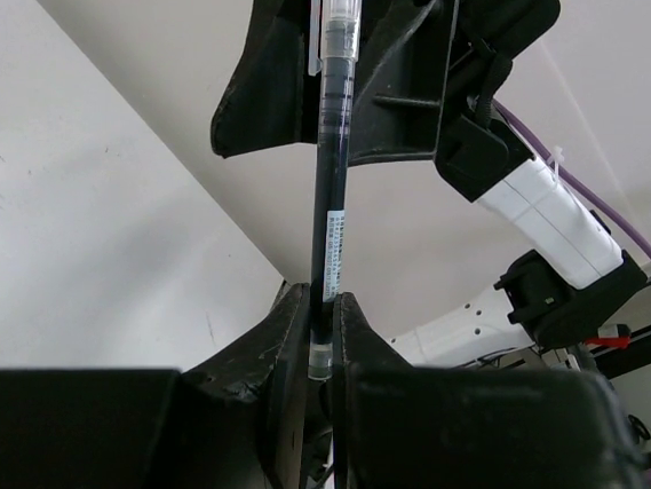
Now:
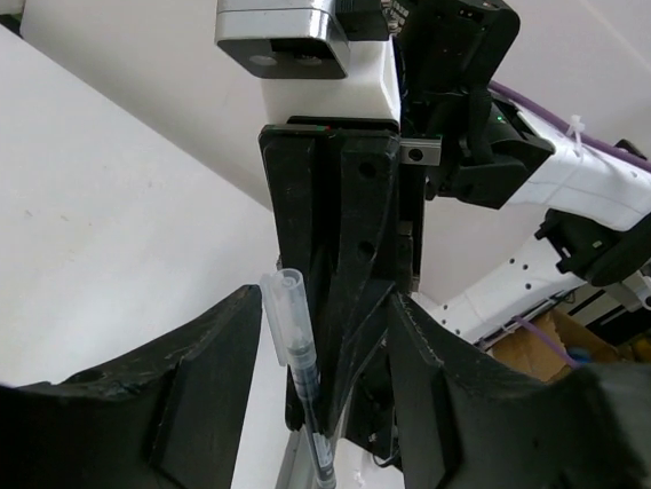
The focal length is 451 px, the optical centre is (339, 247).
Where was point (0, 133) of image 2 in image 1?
out of view
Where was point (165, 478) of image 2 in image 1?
on the gripper
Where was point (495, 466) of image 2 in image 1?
on the gripper
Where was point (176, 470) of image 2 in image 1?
on the gripper
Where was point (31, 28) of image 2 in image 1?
out of view
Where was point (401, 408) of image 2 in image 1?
on the gripper
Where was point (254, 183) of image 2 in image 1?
[214, 181]
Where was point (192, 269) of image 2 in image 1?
[135, 251]
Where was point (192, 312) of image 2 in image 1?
[126, 296]
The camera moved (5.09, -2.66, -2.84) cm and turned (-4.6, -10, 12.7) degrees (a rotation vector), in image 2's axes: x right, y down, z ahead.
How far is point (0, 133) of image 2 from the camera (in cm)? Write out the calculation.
Match in image 1: out of view, so can't triangulate
Depth: about 57.0 cm
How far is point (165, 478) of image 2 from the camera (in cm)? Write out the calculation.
Match in image 1: it moves with the camera, so can't triangulate
Depth: about 7.2 cm
